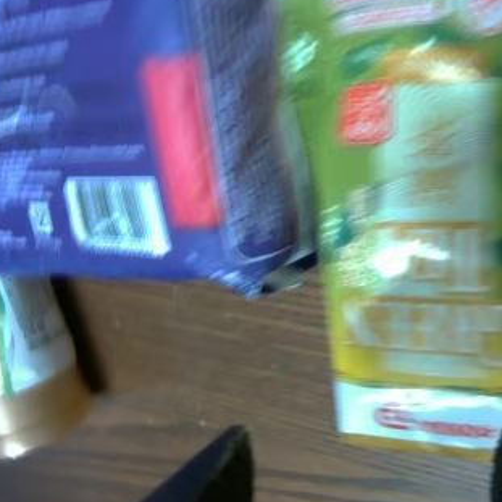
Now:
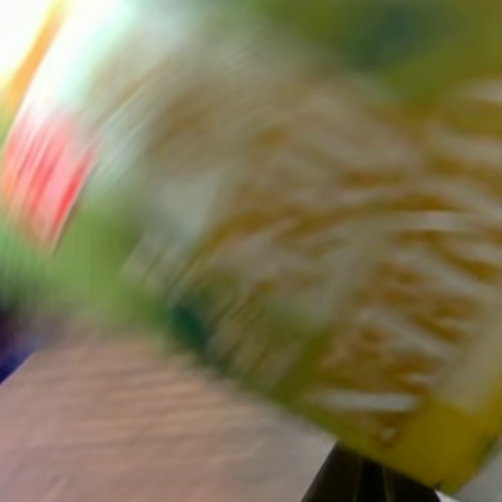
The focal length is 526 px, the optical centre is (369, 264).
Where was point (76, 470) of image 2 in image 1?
[306, 344]
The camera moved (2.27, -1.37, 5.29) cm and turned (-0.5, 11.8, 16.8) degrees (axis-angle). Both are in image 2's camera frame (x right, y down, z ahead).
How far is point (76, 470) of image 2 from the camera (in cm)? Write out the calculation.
Match in image 1: (306, 344)
Lens distortion: small
With the camera's turn undone = (306, 344) rotated by (0.5, -11.8, -16.8) degrees = (220, 374)
Parallax in x = 220 - 76 = 144 px
Pixels from centre = 220 - 369 = -149 px
Depth = (focal length × move right - pixels from centre × move ahead) / parallax = (526 × 2.27 - (-149) × 5.29) / 144 = (1194.02 - (-788.21)) / 144 = 1982.23 / 144 = 13.8 cm
